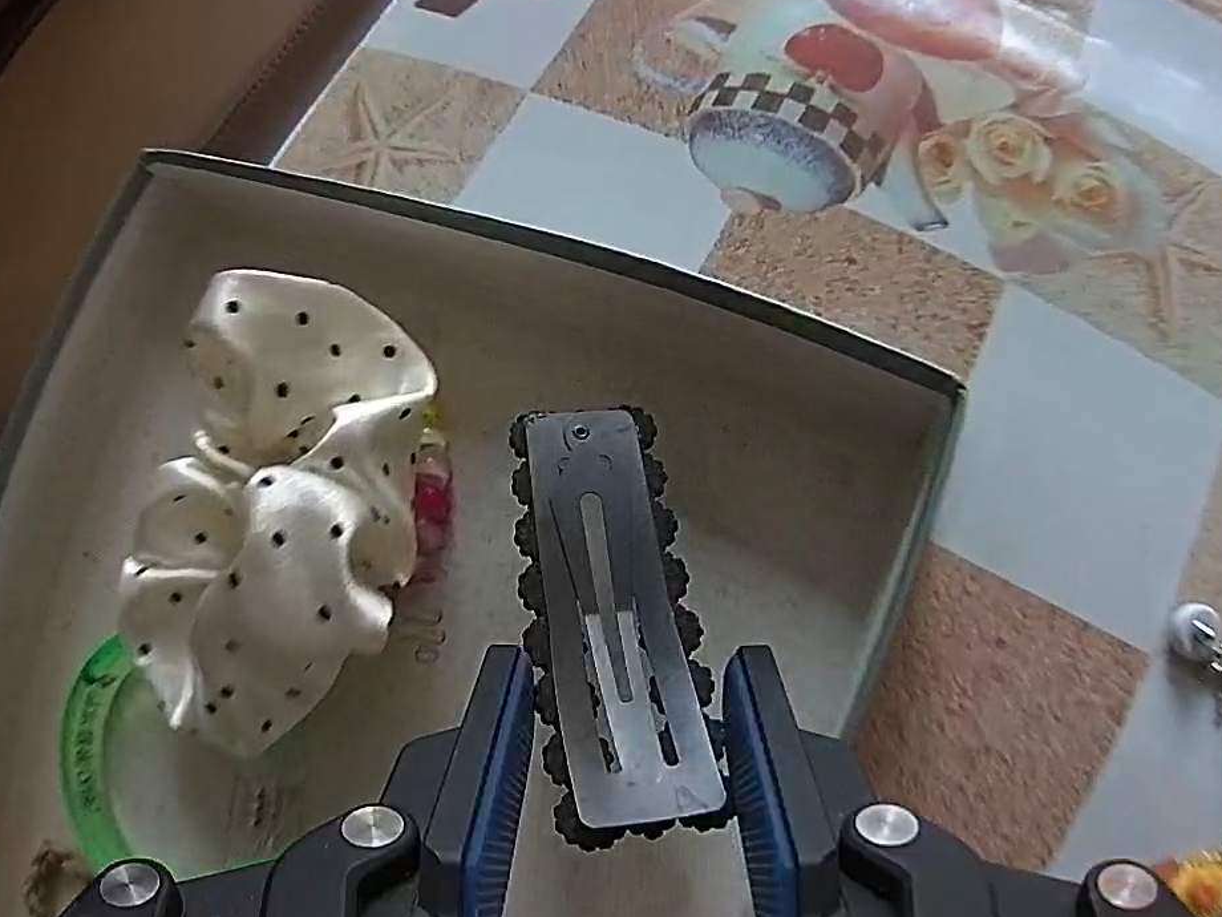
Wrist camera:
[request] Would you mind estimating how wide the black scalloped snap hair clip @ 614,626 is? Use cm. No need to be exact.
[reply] Roughly 3 cm.
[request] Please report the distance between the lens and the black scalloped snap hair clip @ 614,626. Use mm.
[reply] Roughly 127 mm.
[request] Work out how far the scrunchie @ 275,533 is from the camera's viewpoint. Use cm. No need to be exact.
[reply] Roughly 13 cm.
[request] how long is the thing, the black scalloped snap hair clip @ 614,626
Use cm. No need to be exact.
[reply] Roughly 7 cm.
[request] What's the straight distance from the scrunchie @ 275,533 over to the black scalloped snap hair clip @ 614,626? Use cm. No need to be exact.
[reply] Roughly 6 cm.
